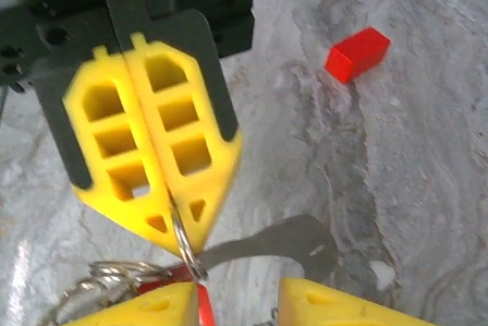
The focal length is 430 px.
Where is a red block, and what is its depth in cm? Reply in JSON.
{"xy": [362, 51], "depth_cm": 41.3}
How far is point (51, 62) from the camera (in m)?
0.122
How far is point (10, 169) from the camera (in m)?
0.334
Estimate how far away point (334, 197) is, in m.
0.348
